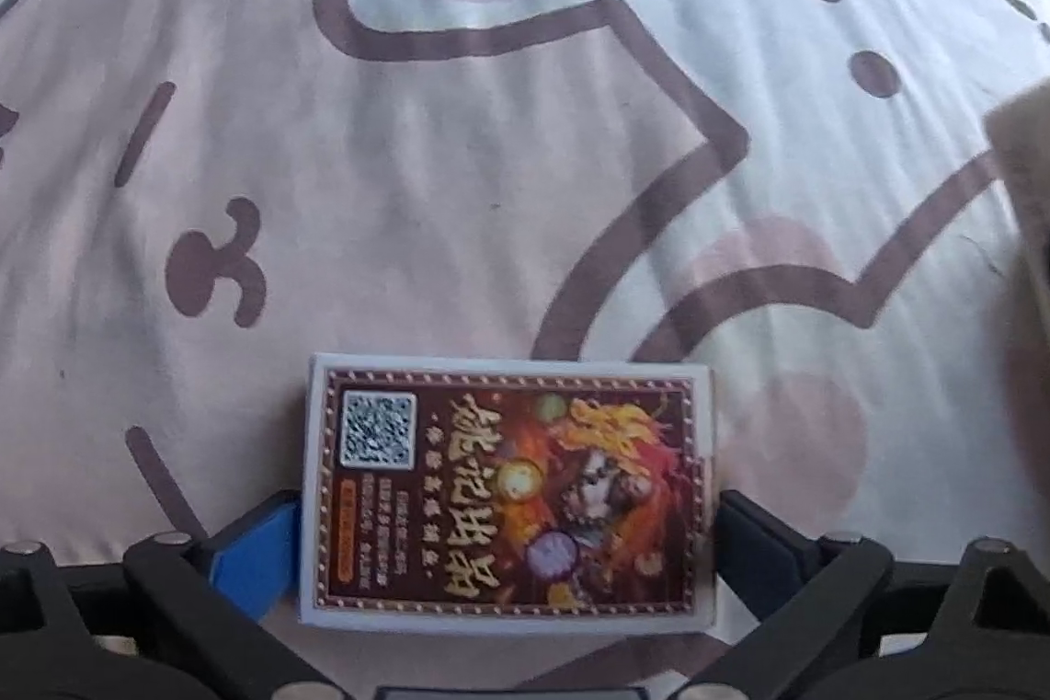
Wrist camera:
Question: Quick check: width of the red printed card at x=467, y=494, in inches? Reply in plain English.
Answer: Width-wise, the red printed card at x=467, y=494 comes in at 2.1 inches.

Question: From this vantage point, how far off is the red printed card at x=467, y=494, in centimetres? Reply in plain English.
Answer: The red printed card at x=467, y=494 is at a depth of 12.8 centimetres.

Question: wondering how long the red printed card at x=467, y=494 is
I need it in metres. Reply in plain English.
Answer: Physically, the red printed card at x=467, y=494 is about 0.080 metres in length.

